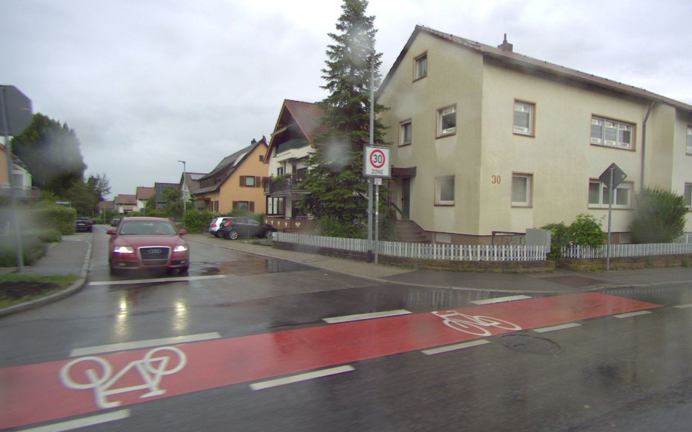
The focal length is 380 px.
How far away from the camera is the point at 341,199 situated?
16.5 metres

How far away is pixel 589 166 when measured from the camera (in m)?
17.8

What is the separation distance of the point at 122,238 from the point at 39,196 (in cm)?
3658

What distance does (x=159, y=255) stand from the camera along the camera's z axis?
961cm

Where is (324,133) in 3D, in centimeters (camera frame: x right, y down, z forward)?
(-95, -342, 1666)

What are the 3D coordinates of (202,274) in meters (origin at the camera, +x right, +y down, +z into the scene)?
(-3.51, 1.37, 9.38)

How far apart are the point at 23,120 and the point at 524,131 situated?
52.1 feet

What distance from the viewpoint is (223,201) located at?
39.8 meters

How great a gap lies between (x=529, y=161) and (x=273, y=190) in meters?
18.7

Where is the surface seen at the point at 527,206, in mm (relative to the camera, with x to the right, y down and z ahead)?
(7517, -395, 15902)

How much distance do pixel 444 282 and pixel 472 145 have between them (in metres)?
8.06

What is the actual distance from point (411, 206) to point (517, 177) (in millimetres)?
4694

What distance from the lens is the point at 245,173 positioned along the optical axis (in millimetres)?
40832

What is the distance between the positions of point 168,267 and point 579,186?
17106 mm

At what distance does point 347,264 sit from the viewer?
1086 centimetres

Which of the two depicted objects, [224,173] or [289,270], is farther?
[224,173]

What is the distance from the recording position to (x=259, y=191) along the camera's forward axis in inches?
1640

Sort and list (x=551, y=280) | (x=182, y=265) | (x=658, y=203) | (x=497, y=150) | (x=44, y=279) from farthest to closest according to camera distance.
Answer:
(x=658, y=203)
(x=497, y=150)
(x=182, y=265)
(x=551, y=280)
(x=44, y=279)

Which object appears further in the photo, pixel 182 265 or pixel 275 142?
pixel 275 142

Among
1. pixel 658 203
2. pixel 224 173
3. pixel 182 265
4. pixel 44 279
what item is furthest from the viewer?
pixel 224 173

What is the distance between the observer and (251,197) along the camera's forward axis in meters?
41.2

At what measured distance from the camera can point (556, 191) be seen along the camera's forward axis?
16737 millimetres

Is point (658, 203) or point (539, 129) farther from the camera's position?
point (658, 203)
